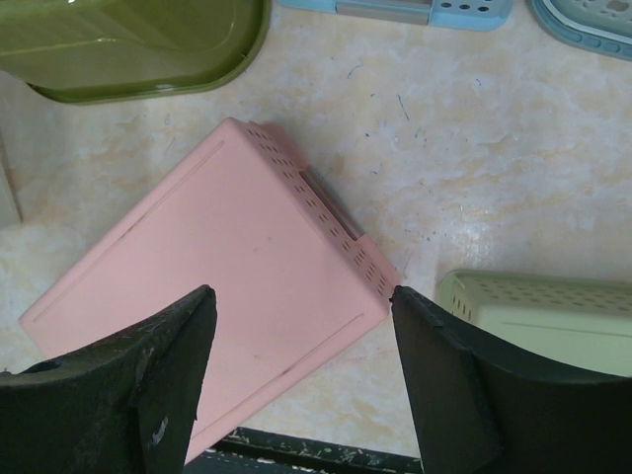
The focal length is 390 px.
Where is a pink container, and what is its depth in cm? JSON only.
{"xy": [235, 222], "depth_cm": 29.1}
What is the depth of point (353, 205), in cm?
35.9
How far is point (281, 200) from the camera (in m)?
0.284
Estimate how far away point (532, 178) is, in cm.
33.2
